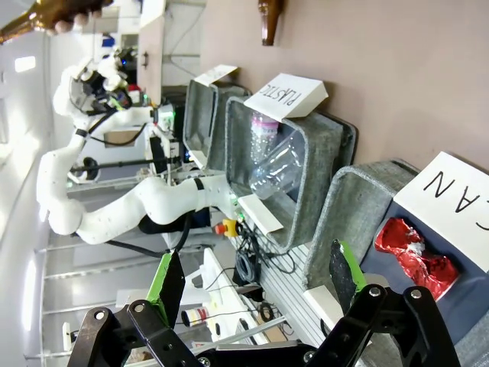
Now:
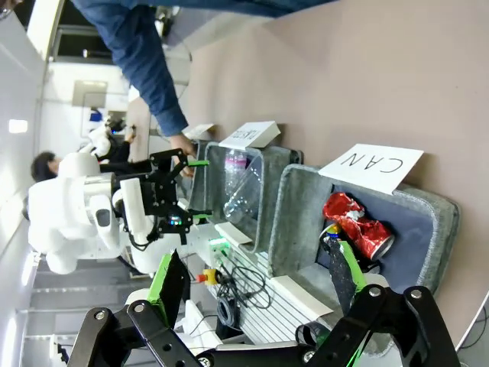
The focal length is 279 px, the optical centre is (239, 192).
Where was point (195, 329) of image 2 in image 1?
[214, 282]
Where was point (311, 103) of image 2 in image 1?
[374, 64]
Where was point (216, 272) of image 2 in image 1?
[237, 224]
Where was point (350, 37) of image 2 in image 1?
out of view
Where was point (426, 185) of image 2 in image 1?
out of view
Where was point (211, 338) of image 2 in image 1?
[229, 291]
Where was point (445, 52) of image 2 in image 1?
out of view
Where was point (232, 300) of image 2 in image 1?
[253, 255]
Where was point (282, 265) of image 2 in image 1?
[319, 273]
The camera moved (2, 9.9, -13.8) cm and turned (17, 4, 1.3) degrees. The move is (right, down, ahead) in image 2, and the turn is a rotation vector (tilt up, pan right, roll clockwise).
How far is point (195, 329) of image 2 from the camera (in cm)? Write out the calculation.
In image 1: (214, 282)
Lens distortion: too large to triangulate
Estimated depth ~ 118.0 cm
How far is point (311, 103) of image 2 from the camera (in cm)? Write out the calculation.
In image 1: (374, 64)
Lens distortion: too large to triangulate
Estimated depth ~ 52.7 cm
